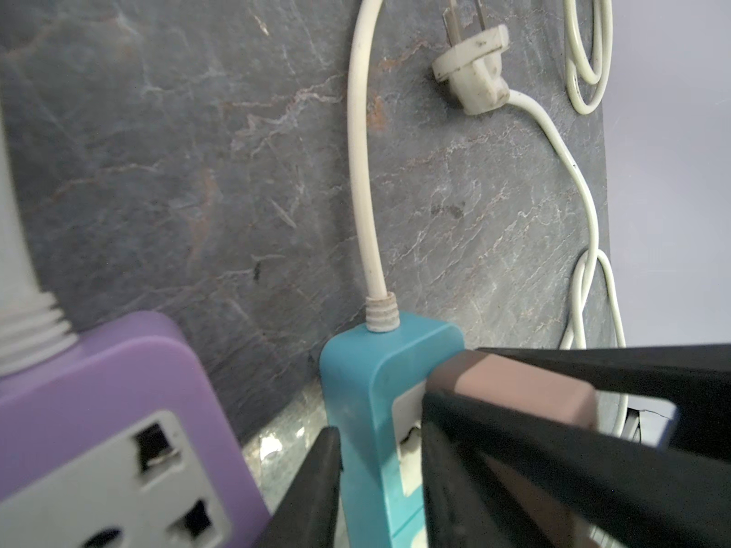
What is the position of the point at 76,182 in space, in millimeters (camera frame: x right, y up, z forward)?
(-69, 21, 76)

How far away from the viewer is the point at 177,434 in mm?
64

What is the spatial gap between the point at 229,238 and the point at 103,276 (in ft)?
0.102

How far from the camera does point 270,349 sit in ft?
0.347

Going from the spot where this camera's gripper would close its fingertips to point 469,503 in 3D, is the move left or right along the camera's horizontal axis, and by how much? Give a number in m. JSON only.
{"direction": "right", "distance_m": 0.019}

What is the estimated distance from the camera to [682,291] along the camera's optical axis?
33.4 cm

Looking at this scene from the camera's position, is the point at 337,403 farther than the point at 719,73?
No

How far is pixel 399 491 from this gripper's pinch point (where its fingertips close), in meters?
0.020

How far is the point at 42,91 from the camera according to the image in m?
0.072

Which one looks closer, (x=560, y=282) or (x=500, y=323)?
(x=500, y=323)

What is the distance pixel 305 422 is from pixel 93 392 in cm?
7.1

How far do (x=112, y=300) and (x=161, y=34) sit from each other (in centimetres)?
6.8

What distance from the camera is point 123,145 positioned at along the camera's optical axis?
0.265 ft

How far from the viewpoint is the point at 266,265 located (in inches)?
4.09

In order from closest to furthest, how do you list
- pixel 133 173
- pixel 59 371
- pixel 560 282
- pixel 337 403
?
1. pixel 59 371
2. pixel 133 173
3. pixel 337 403
4. pixel 560 282

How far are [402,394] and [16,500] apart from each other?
0.083m

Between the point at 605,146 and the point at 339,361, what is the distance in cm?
39.1

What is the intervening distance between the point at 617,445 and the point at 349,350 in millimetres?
73

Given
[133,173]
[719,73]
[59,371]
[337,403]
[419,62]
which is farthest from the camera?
[719,73]

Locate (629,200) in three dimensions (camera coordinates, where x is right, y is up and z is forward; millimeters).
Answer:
(296, 77, 335)

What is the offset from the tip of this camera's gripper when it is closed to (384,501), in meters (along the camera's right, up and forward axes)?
(0.004, -0.018, 0.004)

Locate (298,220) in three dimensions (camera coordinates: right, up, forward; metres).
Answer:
(-0.024, 0.018, 0.110)

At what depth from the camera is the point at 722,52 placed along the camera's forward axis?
0.265 meters

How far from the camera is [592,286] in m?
0.295

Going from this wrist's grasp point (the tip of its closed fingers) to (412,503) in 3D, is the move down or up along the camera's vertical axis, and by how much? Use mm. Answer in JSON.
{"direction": "down", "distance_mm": 24}

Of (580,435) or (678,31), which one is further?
(678,31)

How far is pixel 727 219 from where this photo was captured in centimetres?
29.3
